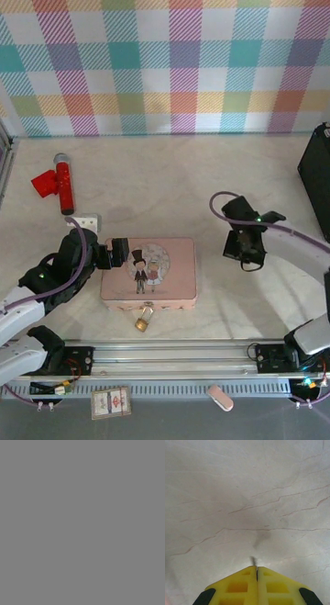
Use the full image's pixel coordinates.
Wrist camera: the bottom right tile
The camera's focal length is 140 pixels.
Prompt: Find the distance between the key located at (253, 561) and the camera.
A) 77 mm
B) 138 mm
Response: B) 138 mm

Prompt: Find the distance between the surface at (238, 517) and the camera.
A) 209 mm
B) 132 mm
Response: B) 132 mm

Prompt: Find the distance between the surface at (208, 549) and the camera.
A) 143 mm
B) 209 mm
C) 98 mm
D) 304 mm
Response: A) 143 mm

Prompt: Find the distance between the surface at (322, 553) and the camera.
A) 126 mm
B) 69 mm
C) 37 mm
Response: A) 126 mm

